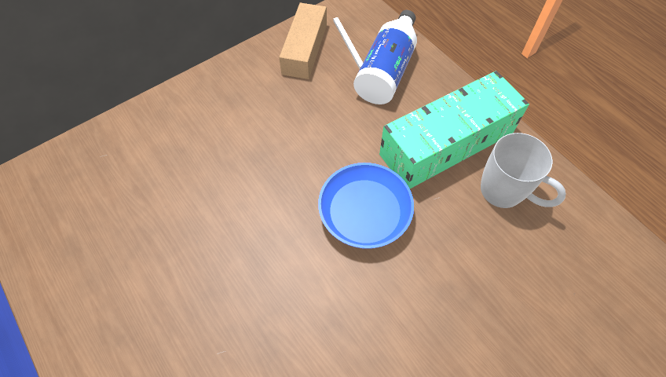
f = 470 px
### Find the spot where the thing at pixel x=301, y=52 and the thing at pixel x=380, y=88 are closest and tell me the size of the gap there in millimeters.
about 87 mm

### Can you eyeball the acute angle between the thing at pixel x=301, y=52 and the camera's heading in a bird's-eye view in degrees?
about 13°

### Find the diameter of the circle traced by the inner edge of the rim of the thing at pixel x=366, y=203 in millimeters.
about 131 mm

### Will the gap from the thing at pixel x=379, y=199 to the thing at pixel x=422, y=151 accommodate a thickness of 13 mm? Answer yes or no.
no

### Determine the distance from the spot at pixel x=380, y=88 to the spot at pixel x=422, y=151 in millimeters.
about 160 mm

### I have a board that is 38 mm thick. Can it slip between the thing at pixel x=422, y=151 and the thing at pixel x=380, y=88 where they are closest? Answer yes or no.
yes

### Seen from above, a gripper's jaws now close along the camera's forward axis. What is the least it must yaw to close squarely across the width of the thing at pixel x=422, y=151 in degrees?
about 30°

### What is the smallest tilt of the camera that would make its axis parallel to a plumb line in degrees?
about 29°

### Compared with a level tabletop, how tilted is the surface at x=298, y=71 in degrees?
about 90°

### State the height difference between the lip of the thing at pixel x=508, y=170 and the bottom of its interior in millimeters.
about 90 mm

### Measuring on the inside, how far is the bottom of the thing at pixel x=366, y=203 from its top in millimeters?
about 24 mm

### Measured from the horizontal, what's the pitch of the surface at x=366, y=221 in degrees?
about 0°

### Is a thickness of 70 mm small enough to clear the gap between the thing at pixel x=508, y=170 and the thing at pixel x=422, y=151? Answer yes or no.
no

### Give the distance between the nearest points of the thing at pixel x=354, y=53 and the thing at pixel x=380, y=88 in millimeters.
about 14 mm

